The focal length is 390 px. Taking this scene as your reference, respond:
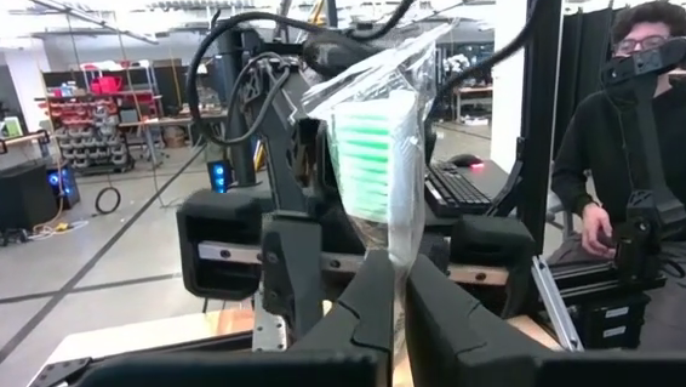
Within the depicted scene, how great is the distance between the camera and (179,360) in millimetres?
36

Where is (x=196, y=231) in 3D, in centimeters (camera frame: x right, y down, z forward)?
(-8.3, 2.2, 22.7)

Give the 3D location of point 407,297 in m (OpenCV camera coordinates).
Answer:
(0.015, 0.023, 0.087)

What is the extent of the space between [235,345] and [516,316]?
45.3 centimetres

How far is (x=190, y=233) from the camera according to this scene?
0.225 metres

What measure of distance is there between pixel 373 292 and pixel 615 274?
0.785m

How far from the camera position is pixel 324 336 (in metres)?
0.063

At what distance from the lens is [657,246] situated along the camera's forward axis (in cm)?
64.9

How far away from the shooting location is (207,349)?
1.898 ft

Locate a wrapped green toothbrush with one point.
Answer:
(375, 160)

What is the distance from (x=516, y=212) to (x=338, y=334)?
0.584 metres

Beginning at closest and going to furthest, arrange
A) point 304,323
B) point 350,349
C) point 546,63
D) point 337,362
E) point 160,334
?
point 337,362, point 350,349, point 304,323, point 546,63, point 160,334

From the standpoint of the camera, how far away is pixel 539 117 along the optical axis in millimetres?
522

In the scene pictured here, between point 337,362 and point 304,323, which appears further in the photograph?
point 304,323

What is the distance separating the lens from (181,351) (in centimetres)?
57.5

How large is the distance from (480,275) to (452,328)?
16.7 cm

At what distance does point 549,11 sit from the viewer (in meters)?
0.469

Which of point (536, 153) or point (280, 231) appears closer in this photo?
point (280, 231)
